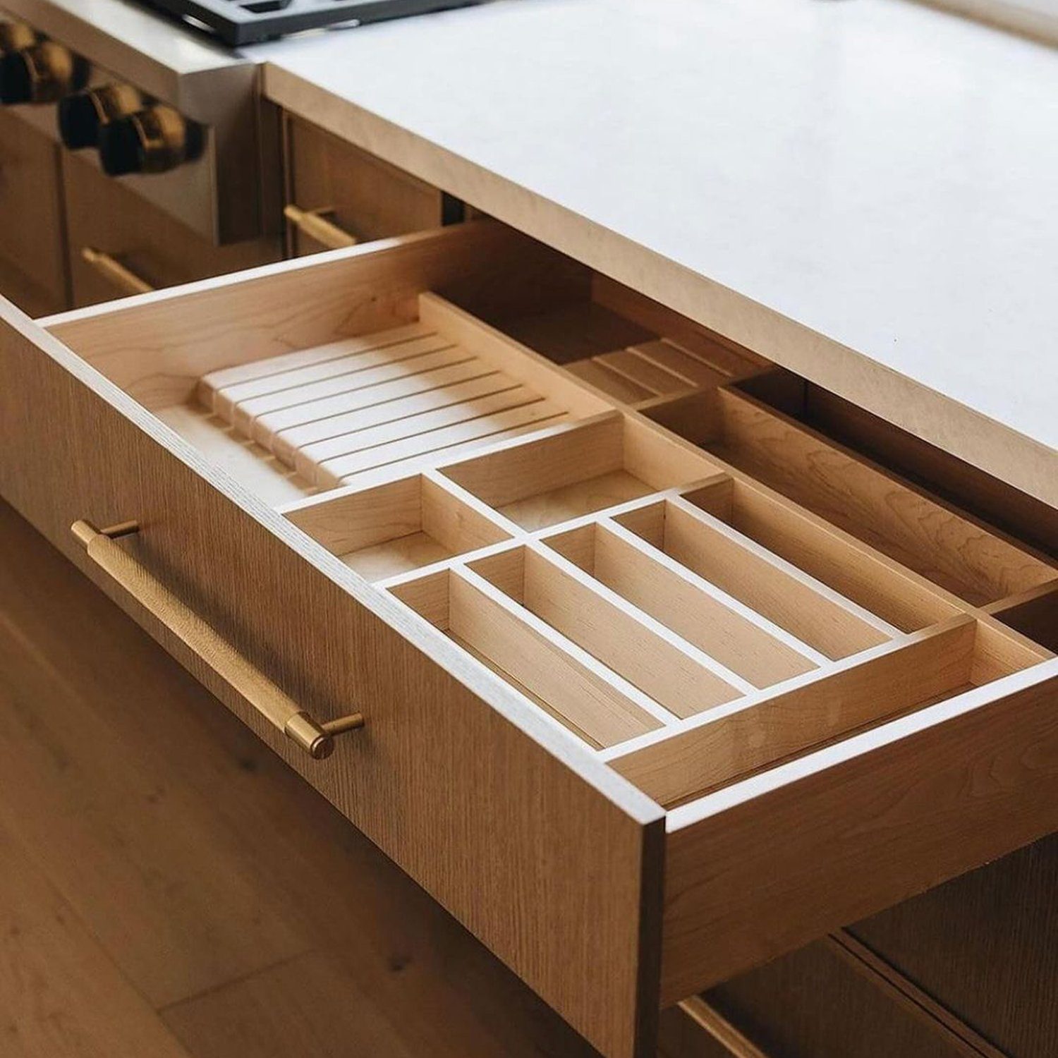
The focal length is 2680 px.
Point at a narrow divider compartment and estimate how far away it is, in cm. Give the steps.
Position in the image: (825, 707)
Endpoints: (632, 780), (1019, 637)
Size in the image = √((1019 - 632)² + (780 - 637)²) = 413 px
True size ≈ 27.0 cm
Distance from the camera = focal length × true size / size in the image = 2680 × 27.0 / 413 = 175.2 cm
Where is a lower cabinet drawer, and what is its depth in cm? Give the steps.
Position in the image: (137, 240)
Endpoints: (67, 219), (276, 259)
Size in the image = √((276 - 67)² + (259 - 219)²) = 213 px
True size ≈ 21.3 cm
Distance from the camera = focal length × true size / size in the image = 2680 × 21.3 / 213 = 268.0 cm
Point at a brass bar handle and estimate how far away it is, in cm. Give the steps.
Position in the image: (209, 641)
Endpoints: (74, 523), (332, 749)
Size in the image = √((332 - 74)² + (749 - 523)²) = 343 px
True size ≈ 23.4 cm
Distance from the camera = focal length × true size / size in the image = 2680 × 23.4 / 343 = 182.8 cm
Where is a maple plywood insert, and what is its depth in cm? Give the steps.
Position in the image: (376, 402)
Endpoints: (207, 408), (560, 402)
Size in the image = √((560 - 207)² + (408 - 402)²) = 353 px
True size ≈ 28.2 cm
Distance from the camera = focal length × true size / size in the image = 2680 × 28.2 / 353 = 214.1 cm
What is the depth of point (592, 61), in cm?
240.3
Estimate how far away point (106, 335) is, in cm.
210.4
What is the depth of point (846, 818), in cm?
160.9
